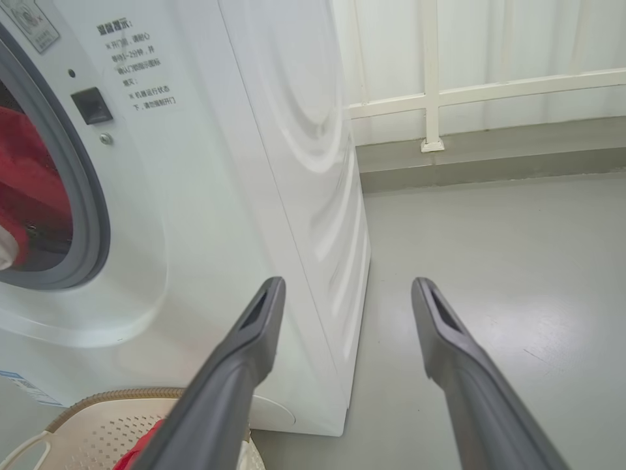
Query: Tell me which of pixel (x=278, y=196) and the washing machine at (x=214, y=196) sits nearer to the lens. Tell me briefly.
Result: Going with the washing machine at (x=214, y=196).
Query: Which is the closer of the two, pixel (x=608, y=223) or pixel (x=195, y=230)? Tell me briefly.
Result: Should be pixel (x=195, y=230).
Query: am i right that pixel (x=489, y=134) is further from camera than pixel (x=17, y=331)
Yes or no?
Result: Yes.
